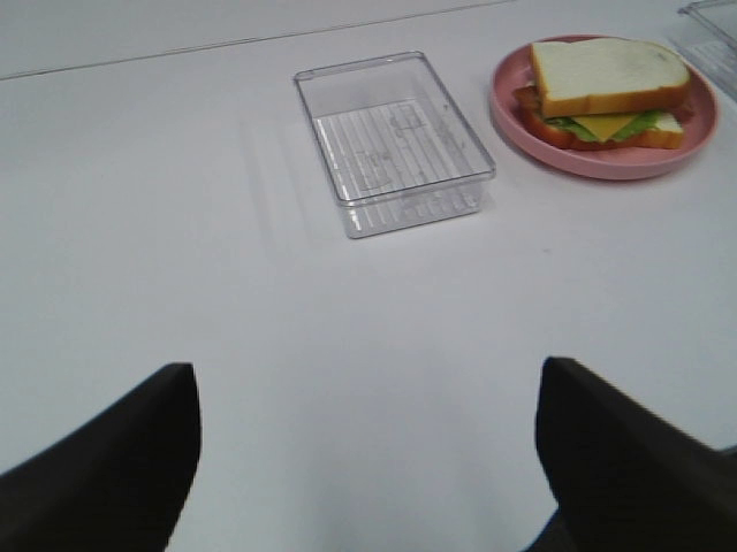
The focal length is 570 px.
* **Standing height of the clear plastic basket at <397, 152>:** 4.7 cm
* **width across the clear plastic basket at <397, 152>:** 13.5 cm
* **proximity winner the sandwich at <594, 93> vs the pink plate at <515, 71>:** The sandwich
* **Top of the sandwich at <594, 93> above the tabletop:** 5.9 cm
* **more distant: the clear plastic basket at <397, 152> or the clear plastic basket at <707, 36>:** The clear plastic basket at <707, 36>
